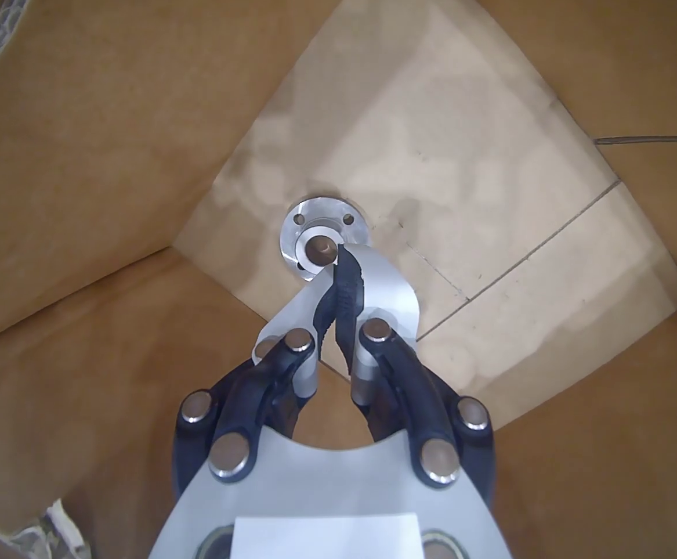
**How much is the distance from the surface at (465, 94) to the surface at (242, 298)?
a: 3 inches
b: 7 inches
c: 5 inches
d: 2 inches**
b: 7 inches

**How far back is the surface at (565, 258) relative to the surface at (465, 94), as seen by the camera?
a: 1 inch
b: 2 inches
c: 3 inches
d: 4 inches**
a: 1 inch

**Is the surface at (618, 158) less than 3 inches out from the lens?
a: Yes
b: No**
b: No

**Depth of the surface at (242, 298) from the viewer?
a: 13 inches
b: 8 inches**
b: 8 inches

